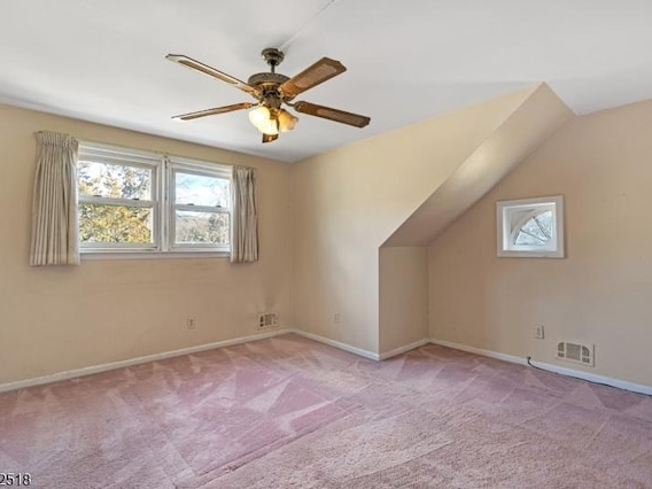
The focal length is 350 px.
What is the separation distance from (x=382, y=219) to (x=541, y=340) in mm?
1931

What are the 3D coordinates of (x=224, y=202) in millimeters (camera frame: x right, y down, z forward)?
(-1251, -519, 4408)

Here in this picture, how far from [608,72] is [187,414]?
12.4 ft

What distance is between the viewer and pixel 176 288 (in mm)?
3932

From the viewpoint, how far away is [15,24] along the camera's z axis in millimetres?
1958

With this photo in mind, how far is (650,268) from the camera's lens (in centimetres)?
274

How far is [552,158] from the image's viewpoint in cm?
325

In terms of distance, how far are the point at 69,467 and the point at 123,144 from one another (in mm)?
2829

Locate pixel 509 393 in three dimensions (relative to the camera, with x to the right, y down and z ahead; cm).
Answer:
(149, 120, 281)

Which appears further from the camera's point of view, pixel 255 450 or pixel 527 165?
pixel 527 165

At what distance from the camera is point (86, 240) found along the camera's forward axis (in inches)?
136

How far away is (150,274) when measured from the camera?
3776 mm

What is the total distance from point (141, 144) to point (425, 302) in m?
3.63

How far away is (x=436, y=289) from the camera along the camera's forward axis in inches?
167

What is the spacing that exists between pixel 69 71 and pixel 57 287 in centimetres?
187

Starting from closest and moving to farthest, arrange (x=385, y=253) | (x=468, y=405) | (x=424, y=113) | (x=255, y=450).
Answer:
(x=255, y=450) < (x=468, y=405) < (x=424, y=113) < (x=385, y=253)

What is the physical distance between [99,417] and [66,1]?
2.55 meters

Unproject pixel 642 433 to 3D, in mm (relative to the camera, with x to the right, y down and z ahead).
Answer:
(2019, 1204, 2187)

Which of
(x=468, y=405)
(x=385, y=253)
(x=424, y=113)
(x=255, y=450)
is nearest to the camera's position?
(x=255, y=450)

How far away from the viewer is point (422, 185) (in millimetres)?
3305

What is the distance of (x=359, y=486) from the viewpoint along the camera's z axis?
5.86 ft

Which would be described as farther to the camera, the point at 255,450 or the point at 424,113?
the point at 424,113

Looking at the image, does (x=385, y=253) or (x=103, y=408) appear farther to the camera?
(x=385, y=253)
